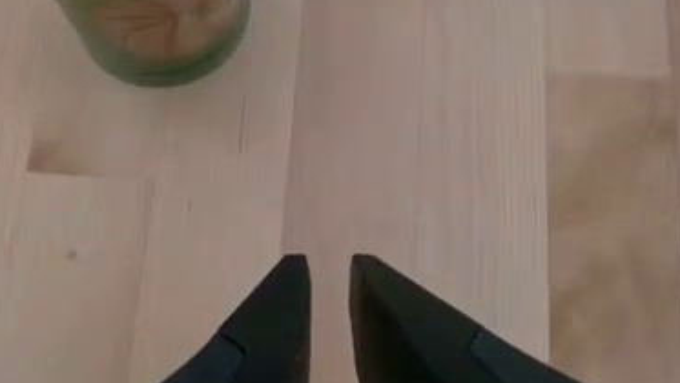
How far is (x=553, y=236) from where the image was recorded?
8.41 inches

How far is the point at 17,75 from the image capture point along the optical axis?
8.27 inches

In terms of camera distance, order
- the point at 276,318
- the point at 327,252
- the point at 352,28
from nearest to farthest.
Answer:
1. the point at 276,318
2. the point at 327,252
3. the point at 352,28

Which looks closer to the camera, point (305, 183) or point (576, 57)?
point (305, 183)

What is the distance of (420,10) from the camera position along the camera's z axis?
0.230 meters

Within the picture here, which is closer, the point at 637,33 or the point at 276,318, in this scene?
the point at 276,318

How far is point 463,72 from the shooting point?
22.6 cm

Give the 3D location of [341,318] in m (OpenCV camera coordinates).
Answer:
(0.000, 0.043, 0.200)

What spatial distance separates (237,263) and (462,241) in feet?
0.258

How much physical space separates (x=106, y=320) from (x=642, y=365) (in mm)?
181

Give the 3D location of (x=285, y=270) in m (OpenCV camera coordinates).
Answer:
(-0.009, 0.013, 0.096)

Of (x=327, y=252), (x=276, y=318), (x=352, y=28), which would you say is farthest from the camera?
(x=352, y=28)

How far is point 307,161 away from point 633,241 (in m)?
0.118

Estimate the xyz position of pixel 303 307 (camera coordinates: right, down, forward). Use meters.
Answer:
(-0.005, 0.016, 0.081)

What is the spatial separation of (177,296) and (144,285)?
0.012 meters

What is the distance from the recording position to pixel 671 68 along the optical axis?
233 mm

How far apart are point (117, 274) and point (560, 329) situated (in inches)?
5.99

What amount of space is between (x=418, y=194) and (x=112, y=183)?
11.0 cm

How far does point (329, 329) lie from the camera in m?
0.199

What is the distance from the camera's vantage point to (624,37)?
0.770 feet

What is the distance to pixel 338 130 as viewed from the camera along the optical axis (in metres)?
0.216

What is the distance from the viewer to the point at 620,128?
0.226 metres
